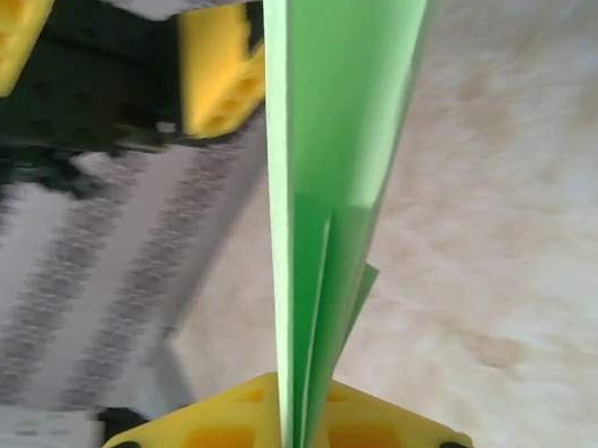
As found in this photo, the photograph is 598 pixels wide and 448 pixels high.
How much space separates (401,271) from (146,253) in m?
0.48

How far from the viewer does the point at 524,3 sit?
453 mm

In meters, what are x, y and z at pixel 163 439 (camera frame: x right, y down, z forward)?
(-0.020, 0.032, 0.064)

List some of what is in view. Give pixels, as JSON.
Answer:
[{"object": "paper plane", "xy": [337, 122]}]

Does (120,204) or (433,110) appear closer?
(433,110)

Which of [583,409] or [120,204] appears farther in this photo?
[120,204]

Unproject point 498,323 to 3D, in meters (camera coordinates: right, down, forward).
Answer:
(0.151, 0.076, 0.335)

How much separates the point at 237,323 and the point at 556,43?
19.34 inches

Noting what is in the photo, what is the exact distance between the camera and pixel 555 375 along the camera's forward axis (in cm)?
29.1

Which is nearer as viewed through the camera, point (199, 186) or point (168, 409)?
point (168, 409)

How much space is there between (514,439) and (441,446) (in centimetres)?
28.5

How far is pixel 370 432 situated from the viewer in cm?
7.0

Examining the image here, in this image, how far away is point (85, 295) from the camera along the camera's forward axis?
724 millimetres

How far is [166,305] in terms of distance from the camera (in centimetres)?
79.3

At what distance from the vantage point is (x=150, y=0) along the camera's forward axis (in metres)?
0.66

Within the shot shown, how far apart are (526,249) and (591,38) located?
19.3 centimetres

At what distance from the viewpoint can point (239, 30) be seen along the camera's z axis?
16.6cm

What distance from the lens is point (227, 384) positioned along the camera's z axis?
0.57 meters
